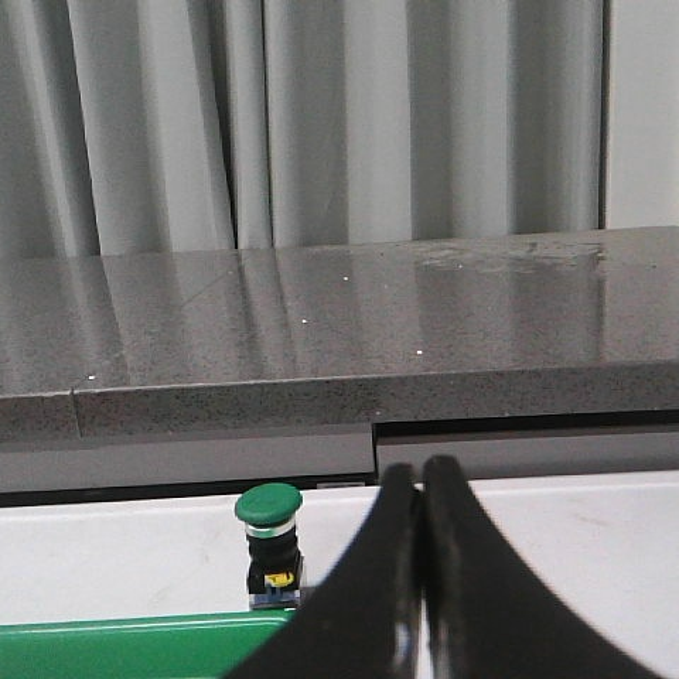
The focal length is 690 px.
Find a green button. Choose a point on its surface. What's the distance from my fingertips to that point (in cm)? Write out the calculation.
Where the fingertips would meet: at (432, 514), depth ~ 11.7 cm
Green button: at (272, 545), depth ~ 39.8 cm
Ahead = object depth - fingertip depth = 39.8 - 11.7 = 28.1 cm
Right of the fingertips ~ -8.4 cm
Down from the fingertips ~ 9.4 cm
Distance = sqrt(ahead**2 + right**2 + down**2) = sqrt(28.1**2 + (-8.4)**2 + 9.4**2) = 30.8 cm
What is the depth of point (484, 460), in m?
0.56
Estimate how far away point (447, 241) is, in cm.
111.0
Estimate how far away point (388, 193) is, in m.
1.12
